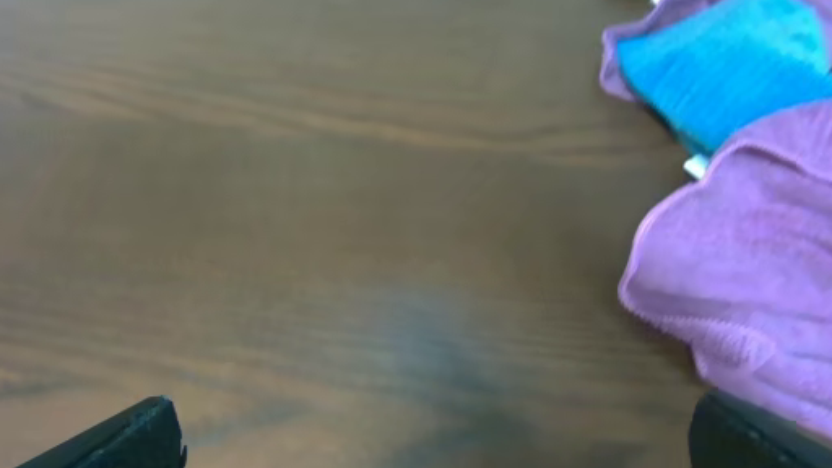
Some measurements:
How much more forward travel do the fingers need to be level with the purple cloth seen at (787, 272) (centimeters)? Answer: 16.9 cm
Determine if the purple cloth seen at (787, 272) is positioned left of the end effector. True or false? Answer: false
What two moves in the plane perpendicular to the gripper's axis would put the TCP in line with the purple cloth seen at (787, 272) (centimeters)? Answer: right by 18.4 cm and down by 5.4 cm
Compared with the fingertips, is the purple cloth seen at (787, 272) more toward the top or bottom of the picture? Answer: top
